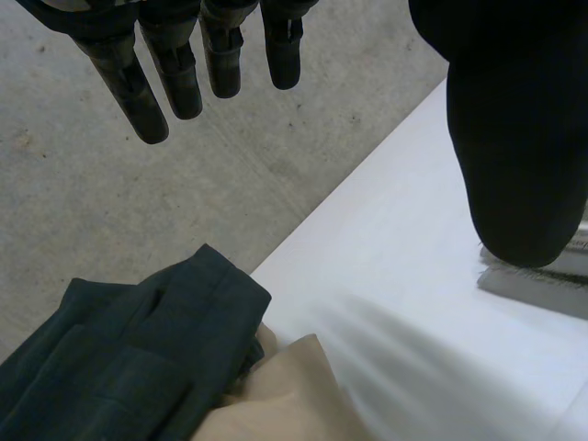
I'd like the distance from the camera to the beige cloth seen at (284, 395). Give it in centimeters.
21.6 cm
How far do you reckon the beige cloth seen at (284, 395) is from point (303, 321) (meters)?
0.192 m
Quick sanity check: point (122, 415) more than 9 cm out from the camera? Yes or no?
Yes
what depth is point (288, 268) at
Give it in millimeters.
565 mm
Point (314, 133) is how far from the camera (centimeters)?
69.9 cm
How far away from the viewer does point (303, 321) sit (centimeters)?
40.8 cm
